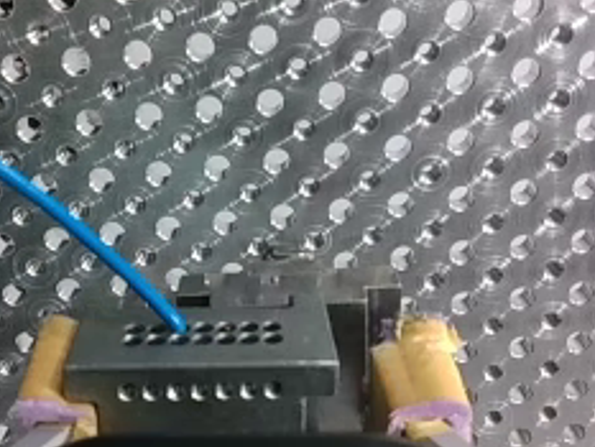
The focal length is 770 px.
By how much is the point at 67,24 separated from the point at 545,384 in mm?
211

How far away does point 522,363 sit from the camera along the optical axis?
0.29 meters

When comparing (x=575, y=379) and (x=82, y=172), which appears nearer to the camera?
(x=82, y=172)

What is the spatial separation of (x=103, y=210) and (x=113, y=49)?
5.5cm

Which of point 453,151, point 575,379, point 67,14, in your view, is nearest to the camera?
point 67,14

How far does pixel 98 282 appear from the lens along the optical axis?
0.27 metres

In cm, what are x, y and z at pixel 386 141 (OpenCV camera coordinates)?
(2.9, -2.7, 25.6)

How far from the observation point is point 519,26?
0.797ft

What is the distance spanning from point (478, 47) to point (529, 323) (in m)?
0.10

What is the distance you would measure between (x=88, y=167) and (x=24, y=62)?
39 mm

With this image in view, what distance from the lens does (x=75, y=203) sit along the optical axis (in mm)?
260

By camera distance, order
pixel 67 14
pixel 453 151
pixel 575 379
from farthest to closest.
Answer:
pixel 575 379 → pixel 453 151 → pixel 67 14

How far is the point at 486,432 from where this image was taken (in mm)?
301

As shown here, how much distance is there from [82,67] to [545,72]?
5.74 inches

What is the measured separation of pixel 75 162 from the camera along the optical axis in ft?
0.83

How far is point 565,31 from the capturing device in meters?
0.24

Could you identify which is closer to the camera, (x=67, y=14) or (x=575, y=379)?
(x=67, y=14)

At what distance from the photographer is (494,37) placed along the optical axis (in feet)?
0.80

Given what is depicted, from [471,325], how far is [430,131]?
0.245 ft

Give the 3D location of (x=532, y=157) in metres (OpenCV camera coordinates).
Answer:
(0.076, -0.022, 0.259)

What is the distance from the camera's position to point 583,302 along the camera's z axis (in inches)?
11.04

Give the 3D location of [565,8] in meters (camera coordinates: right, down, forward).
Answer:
(0.081, -0.065, 0.242)

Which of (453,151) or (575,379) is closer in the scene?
(453,151)
